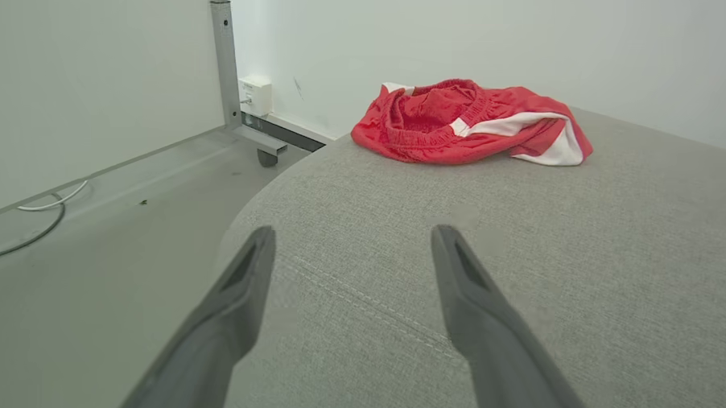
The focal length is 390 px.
Of the two, the spot at 35,342 and the spot at 517,262, which one is farther back? Answer: spot at 35,342
Guess how far the spot at 571,172 is from the lens. Report lengths in centimeters. Digits only. Answer: 36.7
Could you estimate how far the spot at 123,187 is from the camera (centimeters)? Digits only. Answer: 86.3
